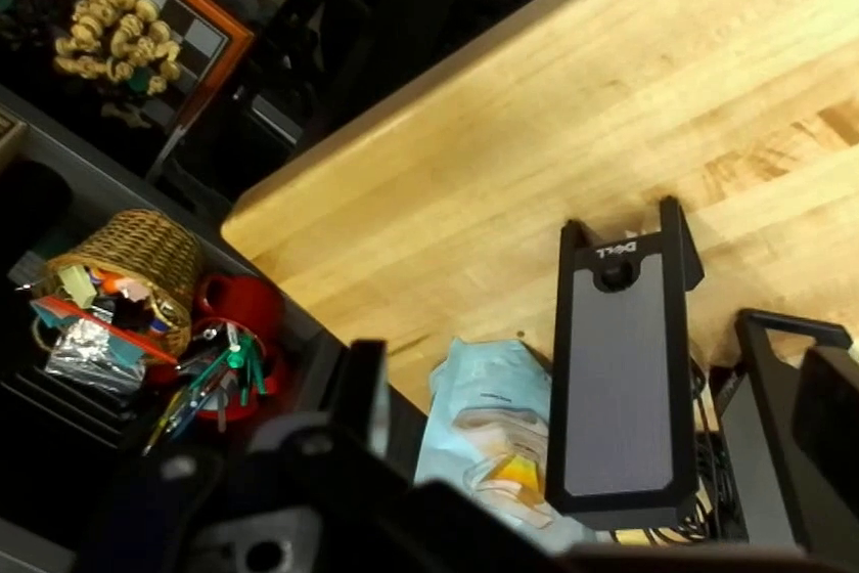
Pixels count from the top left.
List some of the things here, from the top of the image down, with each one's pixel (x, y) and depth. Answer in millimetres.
1. wicker basket: [145, 247]; 871 mm
2. red mug: [252, 303]; 911 mm
3. light blue plastic bag: [503, 375]; 499 mm
4. red mug: [277, 380]; 951 mm
5. black plastic frame: [773, 382]; 412 mm
6. black plastic frame: [668, 505]; 295 mm

